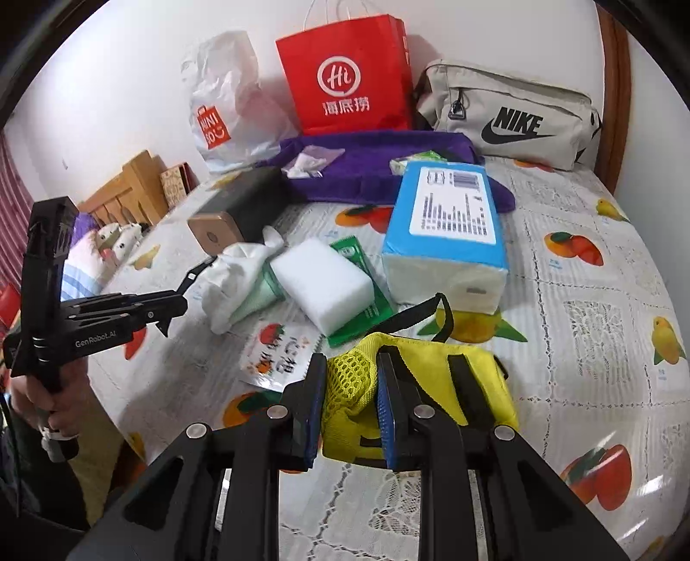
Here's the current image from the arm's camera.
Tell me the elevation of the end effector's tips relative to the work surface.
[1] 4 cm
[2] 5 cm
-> 2
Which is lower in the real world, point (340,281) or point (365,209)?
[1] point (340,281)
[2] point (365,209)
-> 2
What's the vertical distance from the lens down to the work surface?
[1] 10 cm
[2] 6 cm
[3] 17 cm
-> 3
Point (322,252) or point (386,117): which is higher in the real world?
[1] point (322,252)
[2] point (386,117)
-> 2
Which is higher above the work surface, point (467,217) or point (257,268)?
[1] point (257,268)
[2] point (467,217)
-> 2
